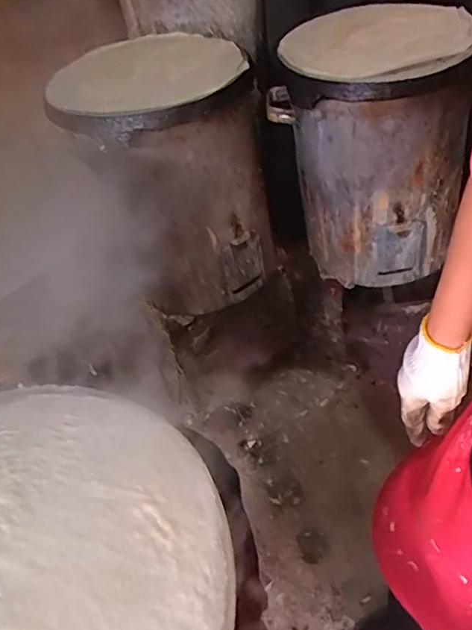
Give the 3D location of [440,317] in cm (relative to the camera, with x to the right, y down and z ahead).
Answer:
(19.8, 0.2, 47.3)

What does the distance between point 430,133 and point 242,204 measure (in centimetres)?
41.1

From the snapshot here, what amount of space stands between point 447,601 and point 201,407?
38.20 inches

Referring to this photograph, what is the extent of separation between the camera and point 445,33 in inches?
35.96

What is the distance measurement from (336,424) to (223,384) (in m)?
0.352

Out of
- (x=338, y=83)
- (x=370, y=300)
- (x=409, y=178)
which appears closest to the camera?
(x=338, y=83)

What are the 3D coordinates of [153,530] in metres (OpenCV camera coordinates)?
(-0.059, 0.158, 0.389)

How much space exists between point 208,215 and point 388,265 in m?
0.423

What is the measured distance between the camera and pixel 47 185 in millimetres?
941

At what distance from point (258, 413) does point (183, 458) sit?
0.999 m

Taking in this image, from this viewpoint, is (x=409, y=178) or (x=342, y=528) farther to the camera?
(x=342, y=528)

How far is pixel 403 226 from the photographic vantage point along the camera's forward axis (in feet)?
3.467

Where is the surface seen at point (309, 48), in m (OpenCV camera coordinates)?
(0.147, -0.529, 0.984)

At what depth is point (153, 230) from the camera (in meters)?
1.057

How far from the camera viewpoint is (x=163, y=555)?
376 mm

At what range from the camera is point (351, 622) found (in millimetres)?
1029

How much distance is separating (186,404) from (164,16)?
1.025m

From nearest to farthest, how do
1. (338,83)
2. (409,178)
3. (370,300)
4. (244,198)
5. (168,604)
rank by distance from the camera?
1. (168,604)
2. (338,83)
3. (409,178)
4. (244,198)
5. (370,300)

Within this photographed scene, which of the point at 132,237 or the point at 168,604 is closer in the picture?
the point at 168,604

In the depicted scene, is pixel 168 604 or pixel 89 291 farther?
pixel 89 291

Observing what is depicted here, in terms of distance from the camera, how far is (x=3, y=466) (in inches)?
17.73

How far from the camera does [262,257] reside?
122.5 cm

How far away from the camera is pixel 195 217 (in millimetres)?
1071
